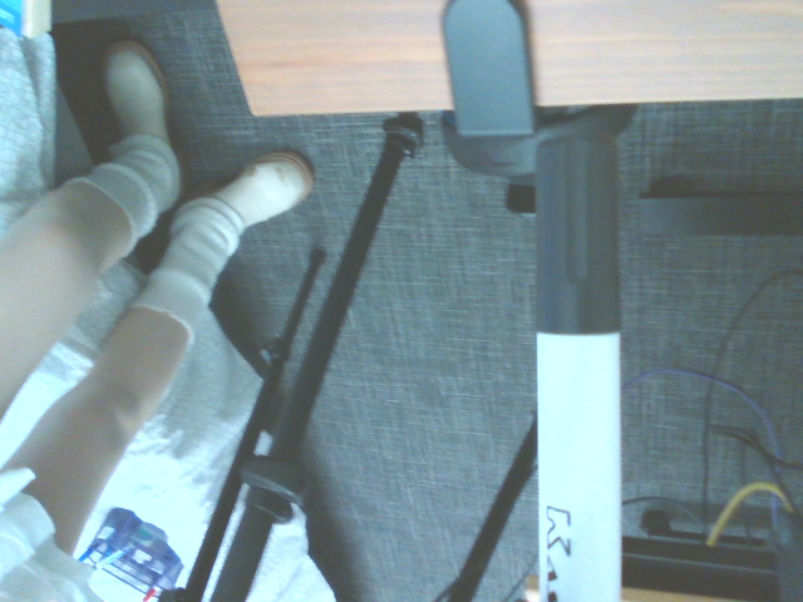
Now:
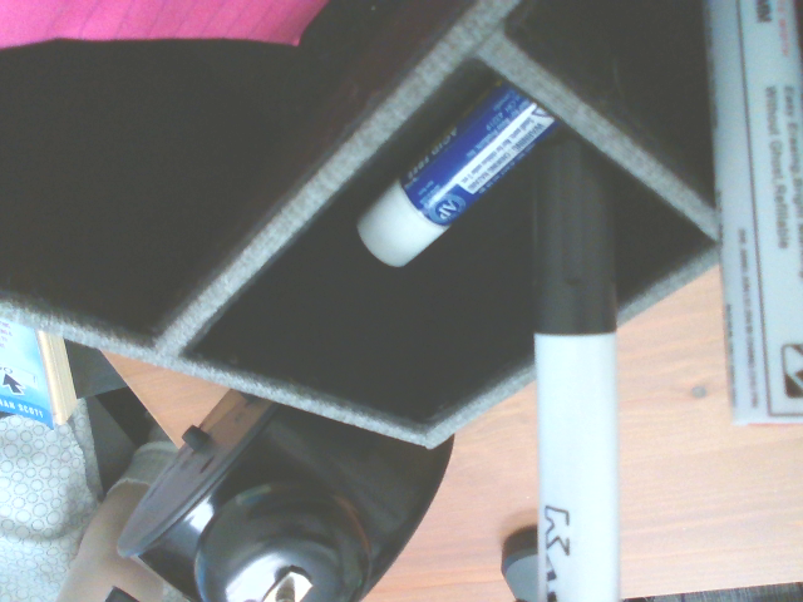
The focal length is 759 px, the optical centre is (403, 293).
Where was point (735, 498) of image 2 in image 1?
out of view
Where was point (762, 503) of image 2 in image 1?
out of view
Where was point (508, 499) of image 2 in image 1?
out of view
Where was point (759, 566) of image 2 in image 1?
[666, 78]
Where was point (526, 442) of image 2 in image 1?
out of view
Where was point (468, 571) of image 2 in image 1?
[397, 52]
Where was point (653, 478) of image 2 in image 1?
out of view
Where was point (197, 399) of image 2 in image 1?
out of view
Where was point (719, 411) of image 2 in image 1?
out of view
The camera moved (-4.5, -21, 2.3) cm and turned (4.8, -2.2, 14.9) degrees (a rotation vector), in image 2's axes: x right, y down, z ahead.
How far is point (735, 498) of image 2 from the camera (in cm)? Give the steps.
Same point in image 1: out of view, so can't triangulate
Depth by eye ≈ 29.9 cm
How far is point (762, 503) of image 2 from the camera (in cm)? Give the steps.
Same point in image 1: out of view, so can't triangulate
Depth by eye ≈ 29.9 cm
